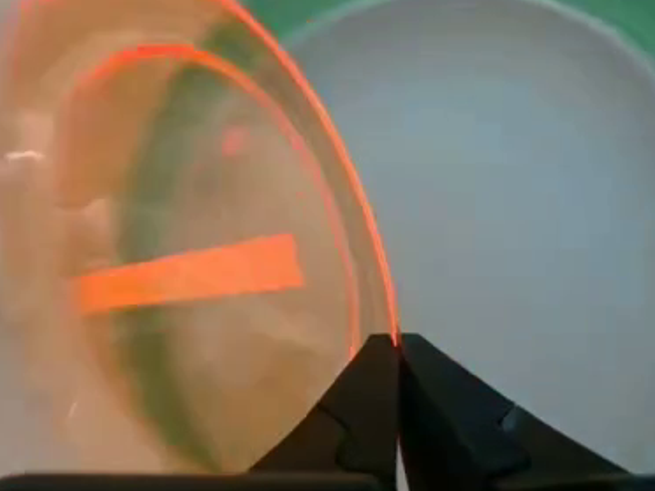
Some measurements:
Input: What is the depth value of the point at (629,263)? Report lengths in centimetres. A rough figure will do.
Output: 20cm
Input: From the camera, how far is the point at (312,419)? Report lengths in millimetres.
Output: 69mm
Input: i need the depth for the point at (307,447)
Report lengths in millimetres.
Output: 62mm
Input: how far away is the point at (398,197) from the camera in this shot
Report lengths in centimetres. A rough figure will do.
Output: 24cm
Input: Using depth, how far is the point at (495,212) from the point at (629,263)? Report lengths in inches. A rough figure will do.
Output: 2in
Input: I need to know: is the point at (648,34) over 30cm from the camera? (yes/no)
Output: no
